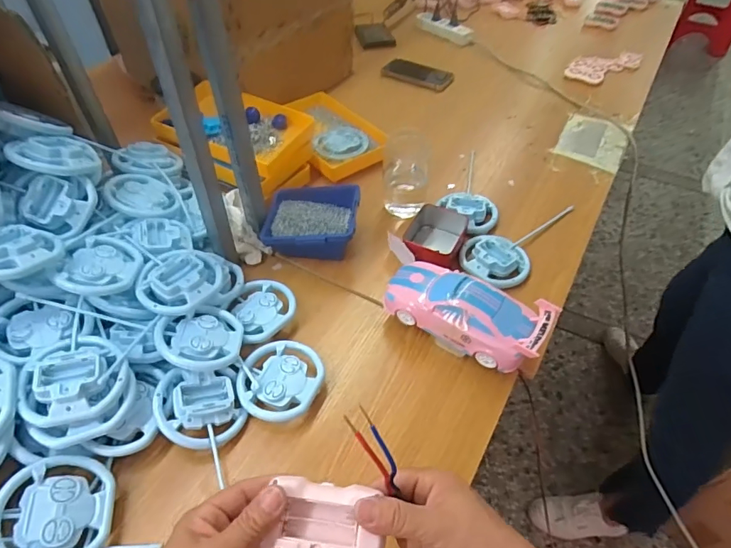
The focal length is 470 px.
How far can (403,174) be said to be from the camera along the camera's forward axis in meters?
0.74

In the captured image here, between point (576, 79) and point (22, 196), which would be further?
point (576, 79)

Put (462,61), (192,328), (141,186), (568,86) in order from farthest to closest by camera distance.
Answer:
(462,61) → (568,86) → (141,186) → (192,328)

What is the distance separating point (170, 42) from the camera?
46.8 cm

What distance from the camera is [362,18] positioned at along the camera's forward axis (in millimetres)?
1212

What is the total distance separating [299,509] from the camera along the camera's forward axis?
0.33 meters

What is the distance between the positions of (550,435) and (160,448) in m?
0.97

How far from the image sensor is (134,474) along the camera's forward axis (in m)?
0.51

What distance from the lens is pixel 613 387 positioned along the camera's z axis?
124.1 cm

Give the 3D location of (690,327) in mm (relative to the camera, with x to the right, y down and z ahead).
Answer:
(516, 85, 749)

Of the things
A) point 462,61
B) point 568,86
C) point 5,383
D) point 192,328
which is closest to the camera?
point 5,383

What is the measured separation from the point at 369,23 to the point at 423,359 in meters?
0.98

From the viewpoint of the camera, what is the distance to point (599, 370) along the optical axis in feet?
4.18

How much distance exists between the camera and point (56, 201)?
0.59 metres

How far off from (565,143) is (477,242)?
13.65 inches

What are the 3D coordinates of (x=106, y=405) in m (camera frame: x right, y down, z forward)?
(-0.268, 0.136, 0.489)

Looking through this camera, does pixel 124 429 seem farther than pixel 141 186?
No

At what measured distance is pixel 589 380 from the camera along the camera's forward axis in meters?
1.26

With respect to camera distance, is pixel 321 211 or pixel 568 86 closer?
pixel 321 211

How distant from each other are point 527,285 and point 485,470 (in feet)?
2.28

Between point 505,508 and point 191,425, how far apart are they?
0.89 meters

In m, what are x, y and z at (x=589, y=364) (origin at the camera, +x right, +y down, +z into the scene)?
(0.609, 0.247, 1.287)
